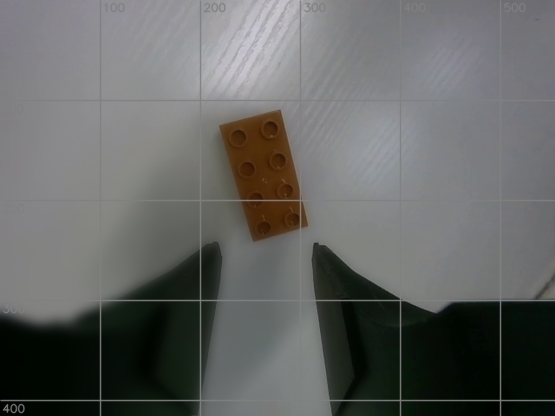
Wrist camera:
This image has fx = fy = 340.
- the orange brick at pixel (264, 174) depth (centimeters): 17.0
